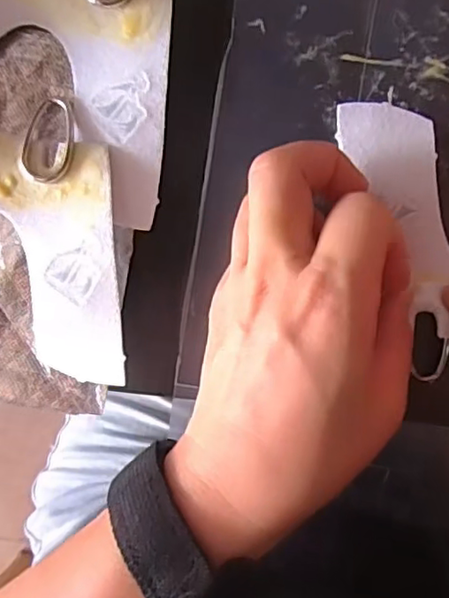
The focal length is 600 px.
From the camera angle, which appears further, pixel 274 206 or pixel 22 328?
pixel 22 328

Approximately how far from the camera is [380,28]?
0.757ft

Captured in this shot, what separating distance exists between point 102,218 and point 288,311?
0.292 ft

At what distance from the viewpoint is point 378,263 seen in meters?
0.190

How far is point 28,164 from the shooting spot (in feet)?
0.780

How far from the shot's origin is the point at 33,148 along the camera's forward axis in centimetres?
23.8

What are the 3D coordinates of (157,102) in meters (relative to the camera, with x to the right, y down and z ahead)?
(-0.026, -0.076, 0.233)

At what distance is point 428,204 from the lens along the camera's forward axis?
232 millimetres

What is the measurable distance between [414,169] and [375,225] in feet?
0.176

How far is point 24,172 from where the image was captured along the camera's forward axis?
238 mm

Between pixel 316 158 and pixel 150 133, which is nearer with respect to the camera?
pixel 316 158

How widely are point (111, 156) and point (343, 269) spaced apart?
0.351ft

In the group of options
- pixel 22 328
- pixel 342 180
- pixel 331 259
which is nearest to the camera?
pixel 331 259

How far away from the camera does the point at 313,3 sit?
23.2 cm

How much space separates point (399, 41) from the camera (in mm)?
231

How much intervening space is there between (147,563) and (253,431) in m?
0.050

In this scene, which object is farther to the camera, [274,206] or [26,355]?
[26,355]

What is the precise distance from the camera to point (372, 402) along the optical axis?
0.190 m

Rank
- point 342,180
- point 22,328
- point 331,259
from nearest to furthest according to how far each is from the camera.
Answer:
point 331,259 → point 342,180 → point 22,328

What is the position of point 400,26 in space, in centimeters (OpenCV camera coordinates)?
(6.9, -10.7, 23.0)

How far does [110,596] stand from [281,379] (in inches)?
3.36

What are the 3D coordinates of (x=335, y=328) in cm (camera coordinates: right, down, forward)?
(3.4, 0.9, 17.9)

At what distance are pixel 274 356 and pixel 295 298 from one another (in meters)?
0.019
